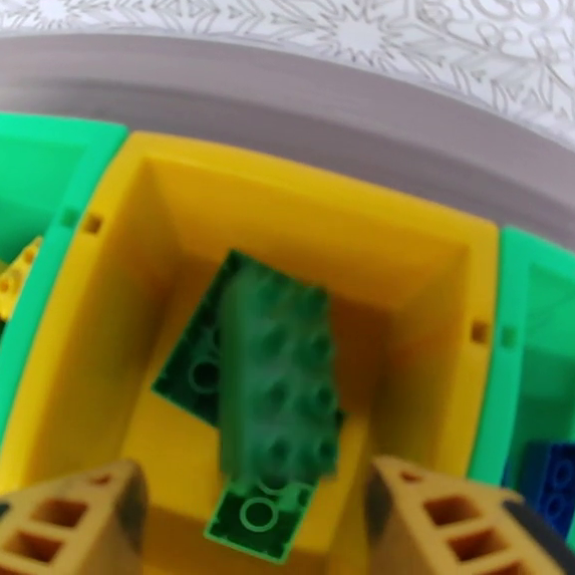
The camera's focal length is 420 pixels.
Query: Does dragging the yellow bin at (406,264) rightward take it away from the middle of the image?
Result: yes
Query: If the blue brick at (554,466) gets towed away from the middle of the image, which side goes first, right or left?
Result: right
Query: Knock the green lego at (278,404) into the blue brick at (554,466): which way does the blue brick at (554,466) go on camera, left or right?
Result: right
